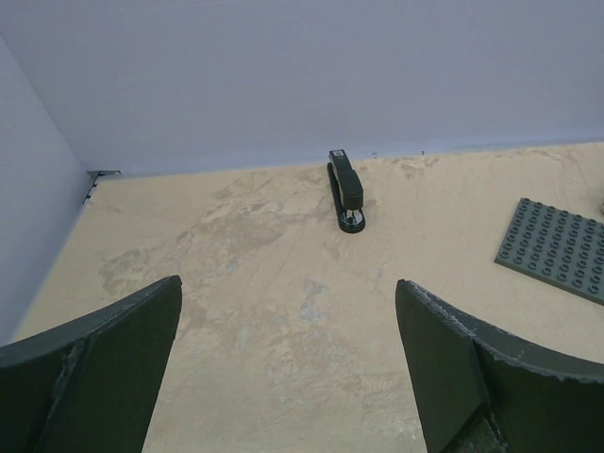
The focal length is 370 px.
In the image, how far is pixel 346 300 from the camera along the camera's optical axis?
0.428 m

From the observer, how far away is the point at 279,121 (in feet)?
1.972

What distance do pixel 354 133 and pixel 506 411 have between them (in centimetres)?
58.9

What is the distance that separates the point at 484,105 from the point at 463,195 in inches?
6.88

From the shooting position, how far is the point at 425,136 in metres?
0.632

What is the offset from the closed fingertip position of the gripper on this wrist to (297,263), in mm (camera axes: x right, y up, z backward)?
(-5, -19, -322)

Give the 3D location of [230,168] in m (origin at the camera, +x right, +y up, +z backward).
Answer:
(-0.130, 0.103, -0.620)

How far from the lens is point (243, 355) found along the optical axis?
1.278ft

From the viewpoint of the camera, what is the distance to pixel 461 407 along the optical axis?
0.290 feet

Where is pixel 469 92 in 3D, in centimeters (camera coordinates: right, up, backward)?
(25.6, 21.7, -57.9)

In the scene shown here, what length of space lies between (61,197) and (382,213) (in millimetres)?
504

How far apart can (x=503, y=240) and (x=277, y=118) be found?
1.245 ft

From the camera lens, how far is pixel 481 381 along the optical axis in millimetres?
78

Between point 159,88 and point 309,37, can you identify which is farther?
point 159,88

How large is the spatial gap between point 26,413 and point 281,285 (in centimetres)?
38.4

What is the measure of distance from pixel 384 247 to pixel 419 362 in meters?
0.365

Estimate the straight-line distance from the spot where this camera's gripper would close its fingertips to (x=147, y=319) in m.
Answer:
0.054

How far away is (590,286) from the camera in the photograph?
16.00 inches

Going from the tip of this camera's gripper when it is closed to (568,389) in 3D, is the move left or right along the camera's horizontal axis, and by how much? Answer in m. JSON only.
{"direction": "right", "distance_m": 0.046}

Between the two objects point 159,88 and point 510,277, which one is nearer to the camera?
point 510,277

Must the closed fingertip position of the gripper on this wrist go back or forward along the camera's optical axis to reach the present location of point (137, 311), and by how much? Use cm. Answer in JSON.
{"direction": "back", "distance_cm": 4.0}

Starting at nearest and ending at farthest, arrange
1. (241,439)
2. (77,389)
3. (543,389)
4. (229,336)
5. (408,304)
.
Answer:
(543,389)
(77,389)
(408,304)
(241,439)
(229,336)

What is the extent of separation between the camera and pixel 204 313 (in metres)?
0.428

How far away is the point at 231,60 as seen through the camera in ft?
1.742

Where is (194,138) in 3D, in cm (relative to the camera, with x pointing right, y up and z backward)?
(-19.0, 15.3, -61.6)

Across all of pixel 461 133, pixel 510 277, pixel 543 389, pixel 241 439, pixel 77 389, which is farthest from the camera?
pixel 461 133

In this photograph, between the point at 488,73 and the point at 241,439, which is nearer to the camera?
the point at 241,439
